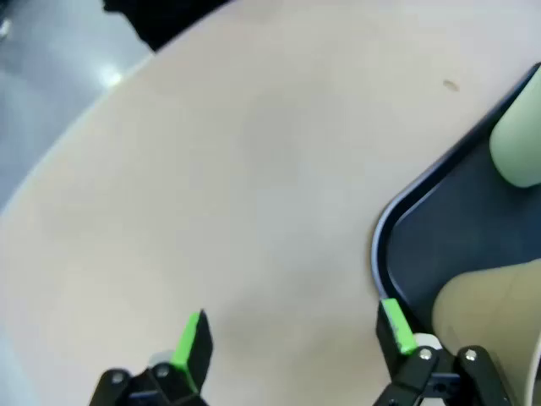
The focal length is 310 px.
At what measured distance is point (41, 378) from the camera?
0.871 feet

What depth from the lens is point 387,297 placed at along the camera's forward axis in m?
0.22

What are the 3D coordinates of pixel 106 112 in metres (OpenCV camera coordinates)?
(-0.188, -0.109, 0.306)

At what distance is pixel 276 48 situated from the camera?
27.7 cm

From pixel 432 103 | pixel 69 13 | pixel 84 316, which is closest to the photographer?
pixel 432 103

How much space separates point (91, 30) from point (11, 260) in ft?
6.02

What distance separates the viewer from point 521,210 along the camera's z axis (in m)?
0.20

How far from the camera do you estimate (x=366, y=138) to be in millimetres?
244

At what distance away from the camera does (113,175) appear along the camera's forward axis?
0.939 feet

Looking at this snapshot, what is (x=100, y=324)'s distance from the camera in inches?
10.25

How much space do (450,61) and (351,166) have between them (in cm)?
15.7

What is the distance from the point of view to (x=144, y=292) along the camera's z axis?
25.7cm

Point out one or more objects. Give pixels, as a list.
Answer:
- tan cup (490, 309)

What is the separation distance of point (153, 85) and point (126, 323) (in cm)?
24.5

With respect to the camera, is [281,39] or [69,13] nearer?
[281,39]

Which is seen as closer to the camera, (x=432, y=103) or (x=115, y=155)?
(x=432, y=103)

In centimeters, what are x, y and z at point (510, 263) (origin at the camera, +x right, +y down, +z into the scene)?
(20.3, 4.7, 20.0)

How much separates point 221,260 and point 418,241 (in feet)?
0.52
